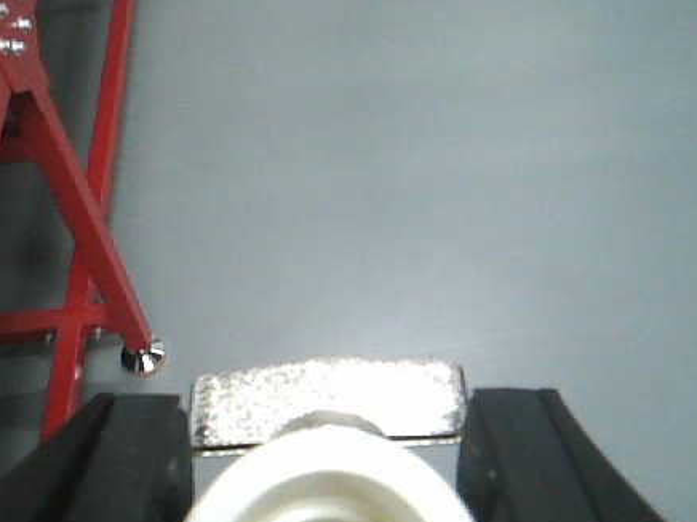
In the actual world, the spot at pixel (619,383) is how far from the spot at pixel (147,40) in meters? 1.30 m.
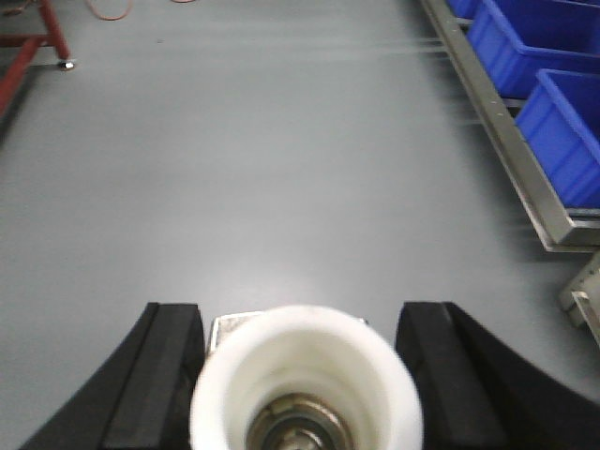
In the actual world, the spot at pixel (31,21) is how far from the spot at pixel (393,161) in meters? 1.79 m.
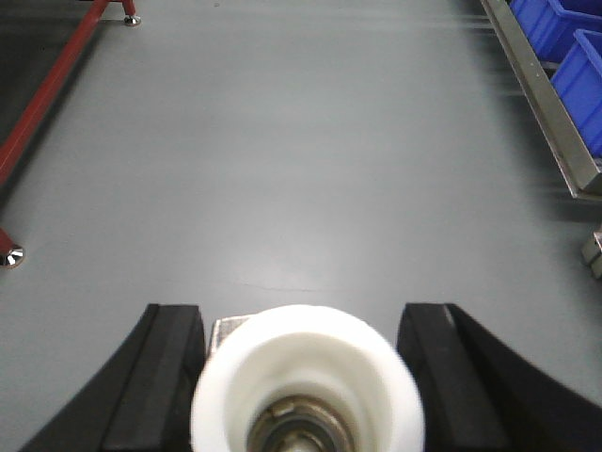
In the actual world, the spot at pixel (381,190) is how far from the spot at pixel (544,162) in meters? 0.58 m.
